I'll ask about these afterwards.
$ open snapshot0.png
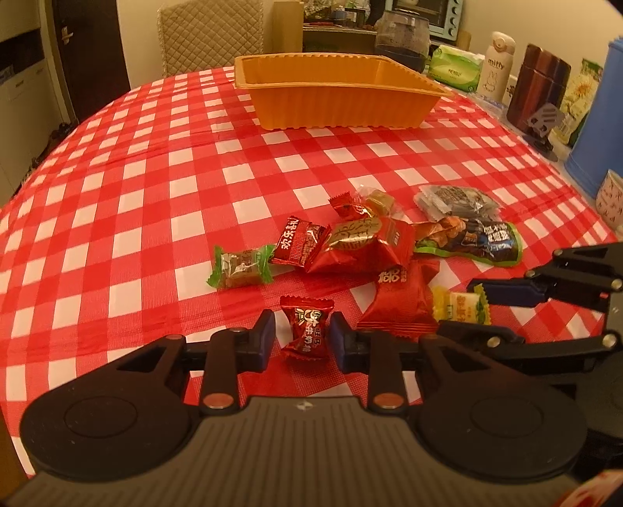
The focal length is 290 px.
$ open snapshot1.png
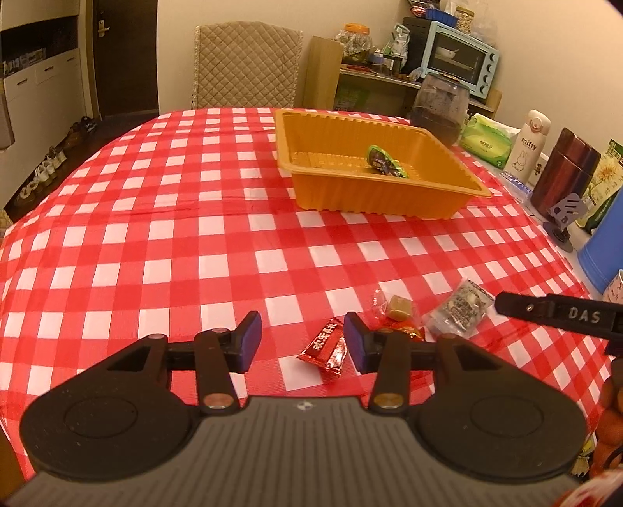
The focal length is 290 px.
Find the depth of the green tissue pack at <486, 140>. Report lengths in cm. 59.0
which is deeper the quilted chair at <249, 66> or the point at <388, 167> quilted chair at <249, 66>
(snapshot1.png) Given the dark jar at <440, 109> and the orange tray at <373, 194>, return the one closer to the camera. orange tray
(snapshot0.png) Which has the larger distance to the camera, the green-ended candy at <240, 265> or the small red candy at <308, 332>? green-ended candy
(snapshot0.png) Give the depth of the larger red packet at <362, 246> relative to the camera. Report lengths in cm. 17.0
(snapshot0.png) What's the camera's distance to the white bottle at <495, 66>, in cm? 43.9
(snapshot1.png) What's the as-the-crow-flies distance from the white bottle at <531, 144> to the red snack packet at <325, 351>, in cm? 62.1
